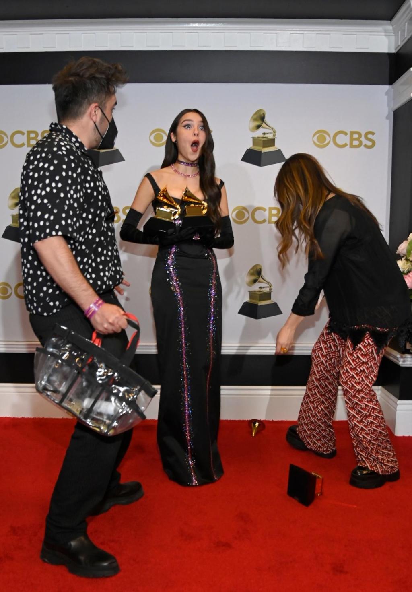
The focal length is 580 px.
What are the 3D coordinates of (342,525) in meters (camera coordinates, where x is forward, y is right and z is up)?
(2.43, 0.57, -0.96)

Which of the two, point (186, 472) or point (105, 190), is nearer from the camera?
point (105, 190)

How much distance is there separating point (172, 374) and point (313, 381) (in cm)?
76

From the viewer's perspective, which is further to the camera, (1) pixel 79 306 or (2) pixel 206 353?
(2) pixel 206 353

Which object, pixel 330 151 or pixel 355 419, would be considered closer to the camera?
pixel 355 419

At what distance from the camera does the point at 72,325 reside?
6.57 feet

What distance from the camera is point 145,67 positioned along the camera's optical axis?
3.53m

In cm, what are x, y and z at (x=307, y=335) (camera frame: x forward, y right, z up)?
(371, 64, -25)

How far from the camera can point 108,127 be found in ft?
7.09

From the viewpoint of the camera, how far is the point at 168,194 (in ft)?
9.61

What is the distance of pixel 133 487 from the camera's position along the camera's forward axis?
8.75 ft

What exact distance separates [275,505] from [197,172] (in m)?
1.66

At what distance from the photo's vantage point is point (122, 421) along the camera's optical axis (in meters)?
1.90

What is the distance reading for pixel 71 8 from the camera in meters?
3.33

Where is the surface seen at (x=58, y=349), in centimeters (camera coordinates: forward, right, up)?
(189, -48, -17)

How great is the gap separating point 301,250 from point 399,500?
160 centimetres

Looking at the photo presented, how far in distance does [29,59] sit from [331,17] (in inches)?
72.0

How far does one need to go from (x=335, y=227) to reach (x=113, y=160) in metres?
1.65

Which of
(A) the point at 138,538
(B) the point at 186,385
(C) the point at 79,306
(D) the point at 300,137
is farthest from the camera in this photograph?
(D) the point at 300,137

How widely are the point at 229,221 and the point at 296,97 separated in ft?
3.42

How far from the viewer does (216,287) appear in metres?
2.89

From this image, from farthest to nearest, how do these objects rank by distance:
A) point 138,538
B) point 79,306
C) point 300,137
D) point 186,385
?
point 300,137 → point 186,385 → point 138,538 → point 79,306

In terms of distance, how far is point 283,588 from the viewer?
202cm
